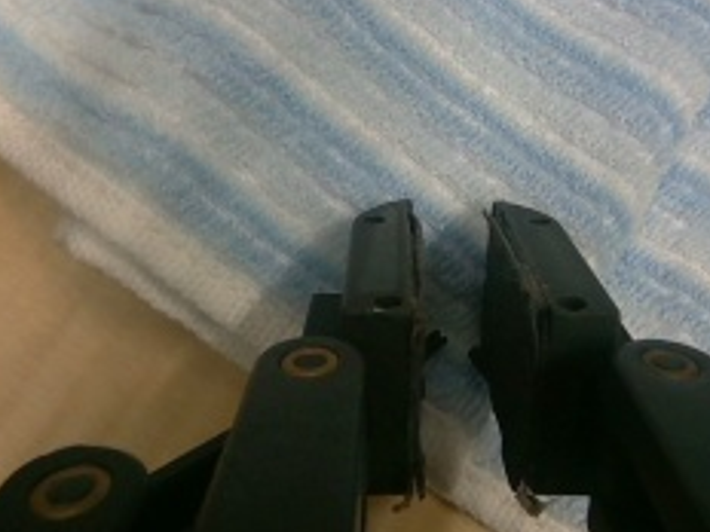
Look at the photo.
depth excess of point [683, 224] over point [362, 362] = 1.9 in
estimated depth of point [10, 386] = 4.3 in
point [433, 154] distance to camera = 4.7 in
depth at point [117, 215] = 4.5 in
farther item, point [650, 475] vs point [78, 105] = point [78, 105]
